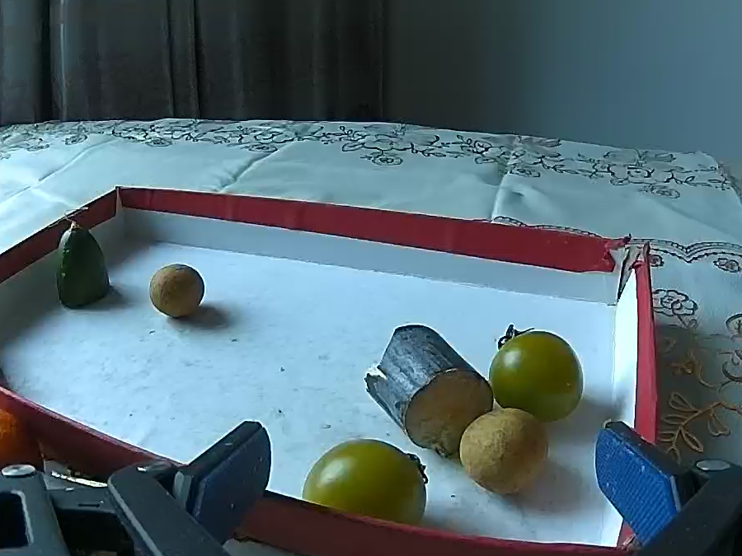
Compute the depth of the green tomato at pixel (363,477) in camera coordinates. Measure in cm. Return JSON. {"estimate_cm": 16.6}
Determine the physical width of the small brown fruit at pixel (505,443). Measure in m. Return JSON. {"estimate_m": 0.028}
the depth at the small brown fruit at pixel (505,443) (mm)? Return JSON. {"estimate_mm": 190}
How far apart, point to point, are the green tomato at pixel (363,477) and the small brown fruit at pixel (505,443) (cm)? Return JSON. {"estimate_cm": 4.9}
